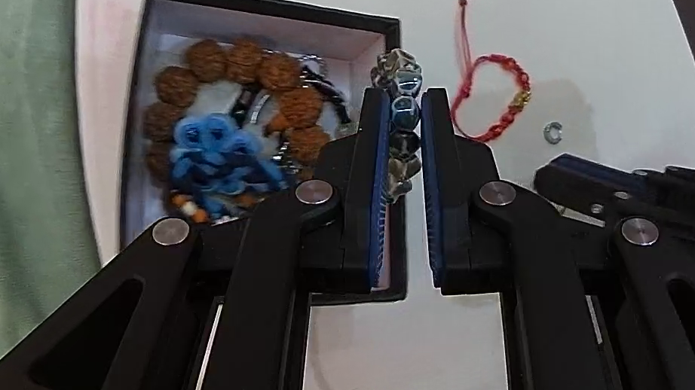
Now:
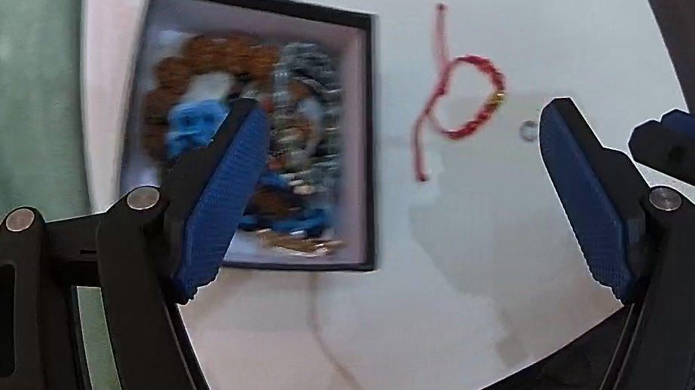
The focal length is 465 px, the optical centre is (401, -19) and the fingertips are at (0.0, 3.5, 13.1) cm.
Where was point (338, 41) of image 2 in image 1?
[357, 46]
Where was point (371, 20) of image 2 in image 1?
[392, 25]
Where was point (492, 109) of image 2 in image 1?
[517, 111]
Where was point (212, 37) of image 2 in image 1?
[218, 42]
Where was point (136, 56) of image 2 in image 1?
[133, 66]
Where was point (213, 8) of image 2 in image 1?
[217, 13]
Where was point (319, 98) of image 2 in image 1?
[337, 107]
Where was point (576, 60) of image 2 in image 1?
[600, 55]
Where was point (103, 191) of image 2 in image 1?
[104, 213]
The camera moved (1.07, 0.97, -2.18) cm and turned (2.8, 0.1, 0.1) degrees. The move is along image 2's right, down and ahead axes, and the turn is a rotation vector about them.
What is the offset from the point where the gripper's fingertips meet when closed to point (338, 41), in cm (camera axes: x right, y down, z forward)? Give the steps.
Match in image 1: (357, 46)
Lens distortion: small
With the camera's turn undone = (357, 46) rotated by (-2.8, -0.1, -0.1) degrees = (356, 69)
Shift in y = 69 - 41 = 28 px
Pixels from centre = 69 - (-19) = 88 px
Depth = (focal length × move down - pixels from centre × move ahead) / shift = (465 × 0.97 - 88 × (-2.18)) / 28 = (451.05 - (-191.84)) / 28 = 642.89 / 28 = 23.0 cm
Right of the camera = (x - centre x) × depth / focal length = (338 - 401) × 23.0 / 465 = -3.1 cm
Down from the camera = (y - centre y) × depth / focal length = (41 - (-19)) × 23.0 / 465 = 3.0 cm
Offset = (right, down, depth) - fingertips = (-3.1, 3.0, 23.0) - (0.0, 3.5, 13.1) = (-3.1, -0.5, 9.9) cm
Between the fingers? no
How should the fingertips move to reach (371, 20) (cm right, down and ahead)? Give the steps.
Match in image 1: (392, 25)
Lens distortion: small
With the camera's turn undone = (392, 25) rotated by (-2.8, -0.1, -0.1) degrees = (391, 48)
Shift in y = 48 - 20 = 28 px
Pixels from centre = 48 - (-19) = 67 px
Depth = (focal length × move down - pixels from centre × move ahead) / shift = (465 × 0.97 - 67 × (-2.18)) / 28 = (451.05 - (-146.06)) / 28 = 597.11 / 28 = 21.3 cm
Right of the camera = (x - centre x) × depth / focal length = (371 - 401) × 21.3 / 465 = -1.4 cm
Down from the camera = (y - centre y) × depth / focal length = (20 - (-19)) × 21.3 / 465 = 1.8 cm
Offset = (right, down, depth) - fingertips = (-1.4, 1.8, 21.3) - (0.0, 3.5, 13.1) = (-1.4, -1.7, 8.2) cm
Between the fingers? no
